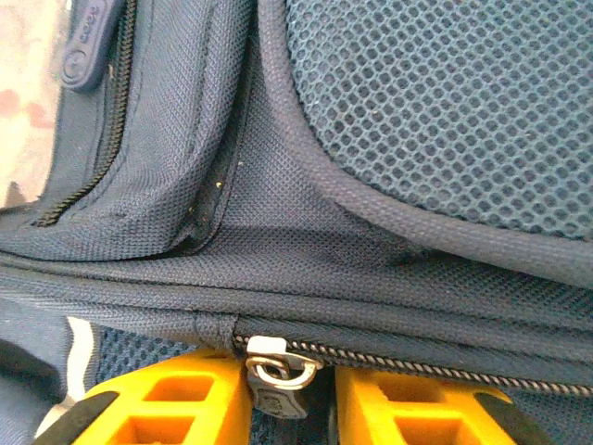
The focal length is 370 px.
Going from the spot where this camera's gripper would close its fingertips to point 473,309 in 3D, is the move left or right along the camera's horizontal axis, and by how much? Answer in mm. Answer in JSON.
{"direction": "right", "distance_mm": 30}

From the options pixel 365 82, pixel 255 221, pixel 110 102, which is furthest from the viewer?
pixel 110 102

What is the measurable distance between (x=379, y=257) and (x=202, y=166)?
0.040m

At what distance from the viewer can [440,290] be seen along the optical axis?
0.063 meters

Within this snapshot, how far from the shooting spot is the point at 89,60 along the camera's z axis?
102mm

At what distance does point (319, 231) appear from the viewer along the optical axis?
74 millimetres

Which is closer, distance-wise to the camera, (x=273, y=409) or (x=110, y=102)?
(x=273, y=409)

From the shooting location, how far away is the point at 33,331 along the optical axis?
0.414 feet

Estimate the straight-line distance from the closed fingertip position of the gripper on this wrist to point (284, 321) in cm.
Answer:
3.3

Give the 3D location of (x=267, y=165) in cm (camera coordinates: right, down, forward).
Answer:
(-0.6, -1.2, 8.1)

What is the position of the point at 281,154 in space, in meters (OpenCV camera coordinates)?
(-0.003, -0.014, 0.080)

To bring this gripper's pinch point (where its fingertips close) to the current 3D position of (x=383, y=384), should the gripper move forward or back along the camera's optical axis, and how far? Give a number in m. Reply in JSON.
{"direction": "back", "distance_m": 0.024}

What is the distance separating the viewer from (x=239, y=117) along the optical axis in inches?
3.28

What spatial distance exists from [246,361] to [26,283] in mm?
51

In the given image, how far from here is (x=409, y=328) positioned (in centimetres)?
6.2

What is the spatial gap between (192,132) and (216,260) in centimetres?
2.7

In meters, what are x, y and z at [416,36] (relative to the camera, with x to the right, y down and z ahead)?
(0.021, -0.031, 0.061)

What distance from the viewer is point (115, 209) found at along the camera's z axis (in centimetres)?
7.6

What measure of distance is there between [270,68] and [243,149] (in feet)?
0.083

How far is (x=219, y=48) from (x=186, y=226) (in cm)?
3.9

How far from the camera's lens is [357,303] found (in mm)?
64

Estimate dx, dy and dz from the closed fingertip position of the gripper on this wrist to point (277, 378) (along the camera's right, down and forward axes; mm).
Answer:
(-4, -4, -26)

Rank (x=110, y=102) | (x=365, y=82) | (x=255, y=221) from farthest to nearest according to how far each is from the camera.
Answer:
(x=110, y=102), (x=255, y=221), (x=365, y=82)

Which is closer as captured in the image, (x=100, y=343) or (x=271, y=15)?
(x=271, y=15)

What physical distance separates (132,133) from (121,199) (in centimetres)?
2.3

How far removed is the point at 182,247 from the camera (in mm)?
80
